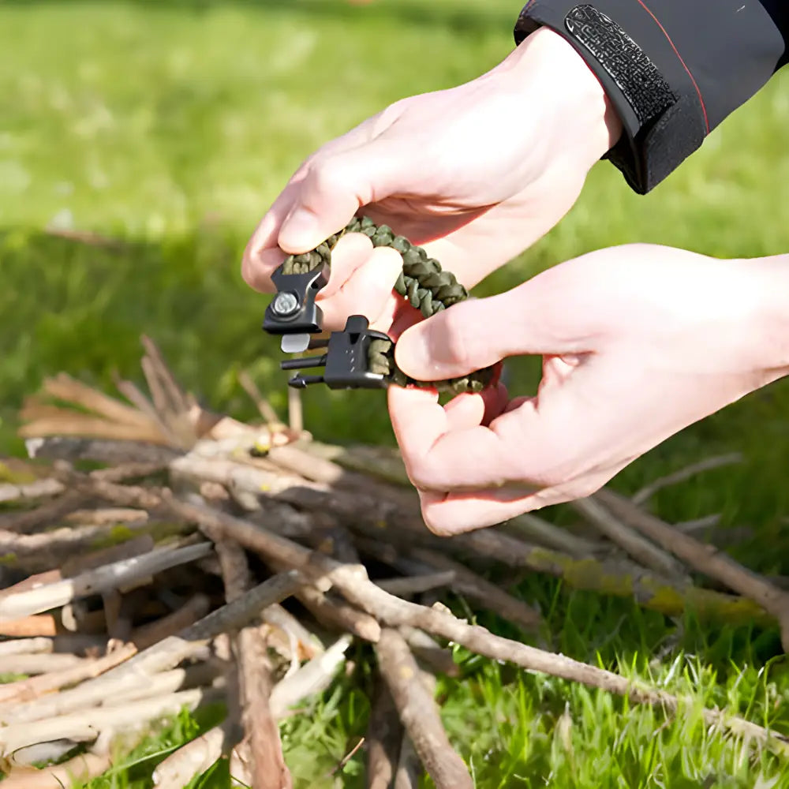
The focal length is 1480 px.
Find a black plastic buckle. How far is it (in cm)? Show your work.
Location: (341, 359)
Edges: (288, 381), (388, 339)
Span in the image = √((388 - 288)² + (381 - 339)²) = 108 px
Real span ≈ 4.2 cm
Distance from the camera = focal length · real span / span in the image = 1480 · 4.2 / 108 = 57.6 cm
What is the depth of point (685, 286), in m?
0.557
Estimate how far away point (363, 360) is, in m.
0.571
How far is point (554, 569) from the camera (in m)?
0.695
